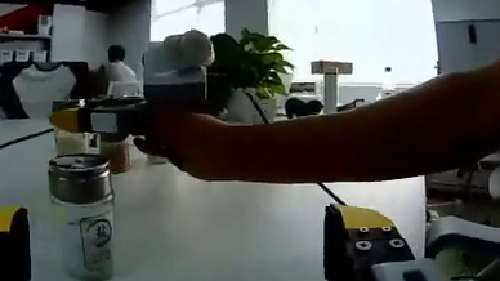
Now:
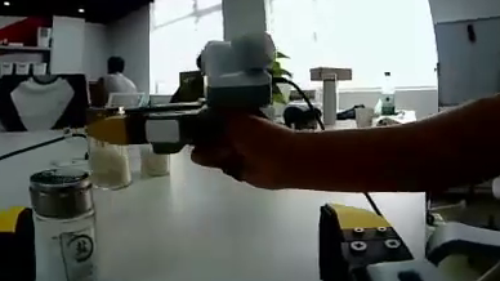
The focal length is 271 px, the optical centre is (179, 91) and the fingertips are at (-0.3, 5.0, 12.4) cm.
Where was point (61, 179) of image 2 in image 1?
[81, 164]
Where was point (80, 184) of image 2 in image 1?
[100, 169]
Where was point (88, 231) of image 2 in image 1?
[107, 216]
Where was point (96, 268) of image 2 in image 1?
[111, 254]
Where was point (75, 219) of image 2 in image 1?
[94, 204]
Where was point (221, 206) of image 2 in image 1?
[224, 197]
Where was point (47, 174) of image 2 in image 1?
[65, 159]
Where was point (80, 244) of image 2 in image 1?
[100, 228]
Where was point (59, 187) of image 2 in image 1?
[79, 172]
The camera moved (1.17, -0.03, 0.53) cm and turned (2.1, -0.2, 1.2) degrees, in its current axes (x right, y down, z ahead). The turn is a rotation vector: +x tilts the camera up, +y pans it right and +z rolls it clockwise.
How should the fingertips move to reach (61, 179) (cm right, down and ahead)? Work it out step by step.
In image 1: (81, 164)
Lens distortion: too large to triangulate
Depth by eye ≈ 15.7 cm
Right of the camera ≈ -7.6 cm
Down from the camera ≈ 5.7 cm
Offset = (right, down, depth) - fingertips = (-7.6, 5.7, 15.7) - (-0.3, 5.0, 12.4) = (-7.3, 0.7, 3.3) cm
Would closing now pinch that exact spot? no
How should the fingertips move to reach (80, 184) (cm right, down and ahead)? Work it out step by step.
In image 1: (100, 169)
Lens distortion: too large to triangulate
Depth by eye ≈ 15.6 cm
Right of the camera ≈ -6.2 cm
Down from the camera ≈ 5.9 cm
Offset = (right, down, depth) - fingertips = (-6.2, 5.9, 15.6) - (-0.3, 5.0, 12.4) = (-5.9, 0.9, 3.2) cm
Would closing now pinch that exact spot? no
